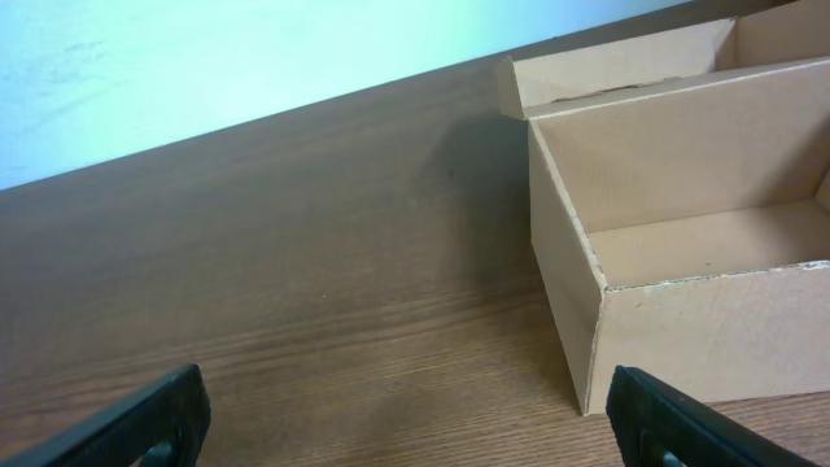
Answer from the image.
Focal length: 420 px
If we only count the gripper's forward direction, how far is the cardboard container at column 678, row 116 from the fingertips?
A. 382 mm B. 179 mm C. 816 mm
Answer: B.
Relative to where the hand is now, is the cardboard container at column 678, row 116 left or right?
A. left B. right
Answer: B.
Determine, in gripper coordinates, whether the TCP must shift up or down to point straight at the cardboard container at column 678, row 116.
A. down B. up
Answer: B.
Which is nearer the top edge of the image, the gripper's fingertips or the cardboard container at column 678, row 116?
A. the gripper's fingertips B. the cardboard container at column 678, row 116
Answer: B.
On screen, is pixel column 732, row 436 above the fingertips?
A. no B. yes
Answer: A.
